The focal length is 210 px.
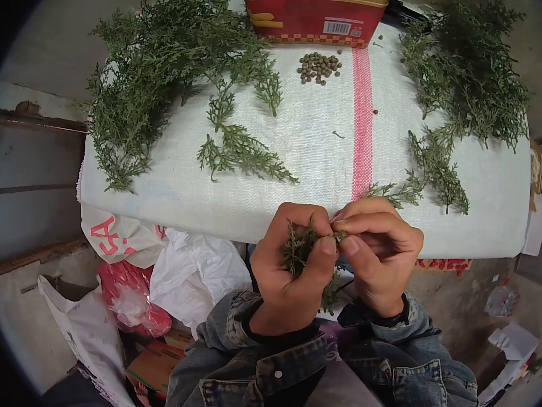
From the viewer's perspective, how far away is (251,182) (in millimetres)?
287

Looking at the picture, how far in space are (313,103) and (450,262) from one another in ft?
4.367

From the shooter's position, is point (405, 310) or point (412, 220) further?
point (412, 220)

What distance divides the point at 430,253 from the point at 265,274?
0.935 ft

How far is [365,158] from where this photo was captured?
10.40 inches

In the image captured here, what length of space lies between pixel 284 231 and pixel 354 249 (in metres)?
0.055

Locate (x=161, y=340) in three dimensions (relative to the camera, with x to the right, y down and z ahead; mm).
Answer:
(-857, 1027, 1164)

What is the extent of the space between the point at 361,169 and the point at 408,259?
0.485ft

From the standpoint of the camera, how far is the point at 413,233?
0.512ft

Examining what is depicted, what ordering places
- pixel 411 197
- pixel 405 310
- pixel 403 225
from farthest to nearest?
pixel 411 197 > pixel 405 310 > pixel 403 225

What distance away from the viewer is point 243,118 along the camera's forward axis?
275mm

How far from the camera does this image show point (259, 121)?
10.82 inches

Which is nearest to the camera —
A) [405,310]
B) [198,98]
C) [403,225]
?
[403,225]

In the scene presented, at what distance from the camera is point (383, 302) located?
16.3 centimetres

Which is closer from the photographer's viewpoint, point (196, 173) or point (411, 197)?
point (411, 197)

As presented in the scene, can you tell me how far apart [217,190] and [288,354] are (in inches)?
9.00

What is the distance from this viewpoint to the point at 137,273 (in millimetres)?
969

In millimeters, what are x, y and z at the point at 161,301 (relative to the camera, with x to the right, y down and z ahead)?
(-442, 382, 676)

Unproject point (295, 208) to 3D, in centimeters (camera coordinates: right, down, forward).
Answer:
(1.9, 0.4, 15.5)

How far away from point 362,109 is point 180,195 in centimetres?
30.1

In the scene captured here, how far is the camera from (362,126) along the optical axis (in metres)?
0.261

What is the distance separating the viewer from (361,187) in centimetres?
26.8
